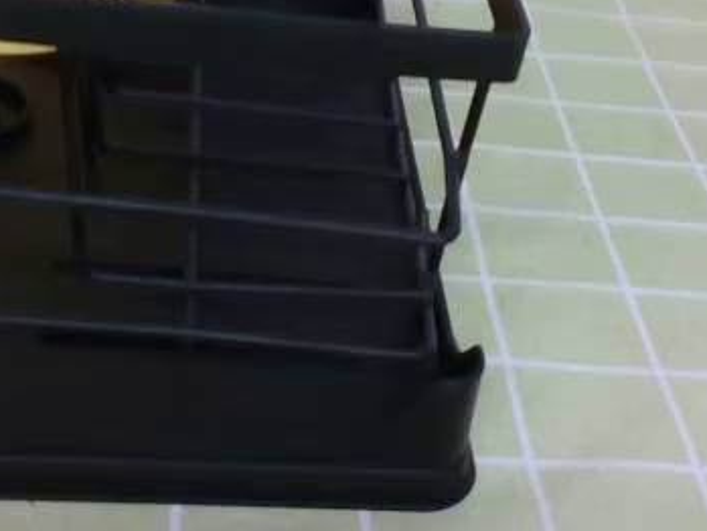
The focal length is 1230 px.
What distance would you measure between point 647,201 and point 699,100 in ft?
0.28

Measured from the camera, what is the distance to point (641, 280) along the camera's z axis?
1.317ft

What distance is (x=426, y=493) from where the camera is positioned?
0.31 meters

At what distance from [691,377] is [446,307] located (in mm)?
81

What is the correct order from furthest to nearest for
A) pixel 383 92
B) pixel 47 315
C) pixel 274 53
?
pixel 383 92 → pixel 47 315 → pixel 274 53

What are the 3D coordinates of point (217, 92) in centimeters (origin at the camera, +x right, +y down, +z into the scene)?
(-4.8, -6.1, 43.1)

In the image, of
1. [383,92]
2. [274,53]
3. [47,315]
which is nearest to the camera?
[274,53]

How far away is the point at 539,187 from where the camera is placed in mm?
436

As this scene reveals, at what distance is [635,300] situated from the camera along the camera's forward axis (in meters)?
0.39

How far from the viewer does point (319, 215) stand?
391mm

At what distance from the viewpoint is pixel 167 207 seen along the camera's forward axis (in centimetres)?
28.0

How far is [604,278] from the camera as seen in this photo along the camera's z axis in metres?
0.40

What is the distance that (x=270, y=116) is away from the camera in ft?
1.40

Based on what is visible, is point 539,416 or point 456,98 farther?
point 456,98

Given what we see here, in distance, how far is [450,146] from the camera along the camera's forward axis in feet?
1.04

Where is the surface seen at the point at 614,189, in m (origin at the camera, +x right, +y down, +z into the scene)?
(0.093, -0.027, 0.443)

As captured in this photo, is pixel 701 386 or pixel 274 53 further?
pixel 701 386

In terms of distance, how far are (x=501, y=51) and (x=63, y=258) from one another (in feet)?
0.51

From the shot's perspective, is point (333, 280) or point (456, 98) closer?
point (333, 280)

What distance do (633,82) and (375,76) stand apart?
0.937 feet

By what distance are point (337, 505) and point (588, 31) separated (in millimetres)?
304

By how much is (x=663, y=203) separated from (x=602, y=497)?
15.0 centimetres

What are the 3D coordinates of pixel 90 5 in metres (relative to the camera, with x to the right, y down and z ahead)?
(-0.050, -0.049, 0.233)
